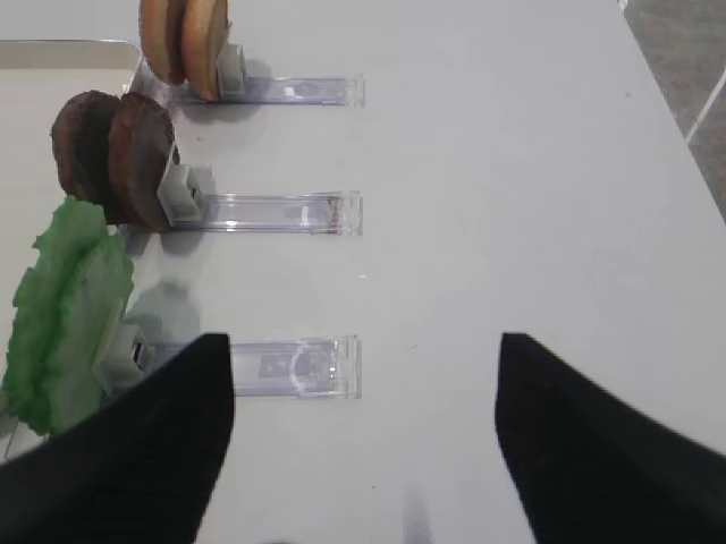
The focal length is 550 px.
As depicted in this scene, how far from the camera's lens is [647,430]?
8.0cm

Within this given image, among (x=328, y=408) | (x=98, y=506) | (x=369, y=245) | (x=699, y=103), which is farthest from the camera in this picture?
(x=699, y=103)

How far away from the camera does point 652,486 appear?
0.064m

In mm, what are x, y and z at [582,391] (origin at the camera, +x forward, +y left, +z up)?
(93, -36, -23)

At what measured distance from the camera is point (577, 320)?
13.84 inches

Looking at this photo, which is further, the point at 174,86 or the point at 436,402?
the point at 174,86

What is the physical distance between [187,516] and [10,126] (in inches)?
17.00

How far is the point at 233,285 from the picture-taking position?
1.158 ft

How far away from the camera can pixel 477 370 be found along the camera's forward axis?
1.066 feet

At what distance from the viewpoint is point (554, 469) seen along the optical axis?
0.304ft

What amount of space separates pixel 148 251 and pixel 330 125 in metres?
0.178

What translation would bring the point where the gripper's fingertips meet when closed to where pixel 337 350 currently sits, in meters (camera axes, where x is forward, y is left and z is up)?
(0.205, 0.017, -0.032)

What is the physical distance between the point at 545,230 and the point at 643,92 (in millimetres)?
202

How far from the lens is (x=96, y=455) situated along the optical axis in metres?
0.071

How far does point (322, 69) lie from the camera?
49.6 centimetres

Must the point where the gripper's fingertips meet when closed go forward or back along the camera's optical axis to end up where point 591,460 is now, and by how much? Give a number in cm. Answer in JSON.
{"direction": "back", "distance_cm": 4.3}

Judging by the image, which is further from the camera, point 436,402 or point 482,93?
point 482,93

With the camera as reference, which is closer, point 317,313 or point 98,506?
point 98,506

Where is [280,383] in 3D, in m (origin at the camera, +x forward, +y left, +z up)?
(0.314, 0.048, -0.073)

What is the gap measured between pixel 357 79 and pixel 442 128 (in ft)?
0.305

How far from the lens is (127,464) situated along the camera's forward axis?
70 millimetres

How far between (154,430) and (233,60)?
0.403 meters

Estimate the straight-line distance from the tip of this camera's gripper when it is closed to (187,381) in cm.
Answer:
4.1

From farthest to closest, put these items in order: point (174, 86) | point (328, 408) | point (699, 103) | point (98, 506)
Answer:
1. point (699, 103)
2. point (174, 86)
3. point (328, 408)
4. point (98, 506)

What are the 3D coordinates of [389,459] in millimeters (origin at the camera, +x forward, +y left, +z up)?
(293, -12, -108)

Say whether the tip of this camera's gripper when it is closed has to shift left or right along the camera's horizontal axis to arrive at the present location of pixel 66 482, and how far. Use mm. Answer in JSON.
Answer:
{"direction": "left", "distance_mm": 34}

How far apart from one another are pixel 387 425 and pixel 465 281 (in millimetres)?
111
